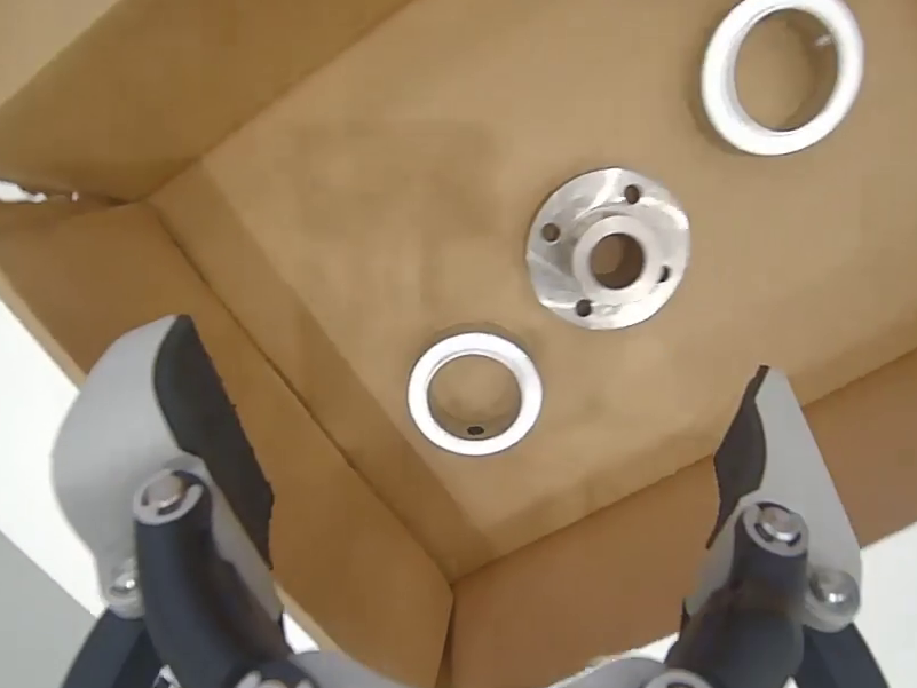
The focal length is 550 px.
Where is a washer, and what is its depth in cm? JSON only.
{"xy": [837, 34], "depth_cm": 16.1}
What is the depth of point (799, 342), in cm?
20.7
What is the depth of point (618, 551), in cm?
21.3
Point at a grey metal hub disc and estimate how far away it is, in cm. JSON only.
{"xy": [608, 248], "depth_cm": 19.2}
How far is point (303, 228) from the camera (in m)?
0.197
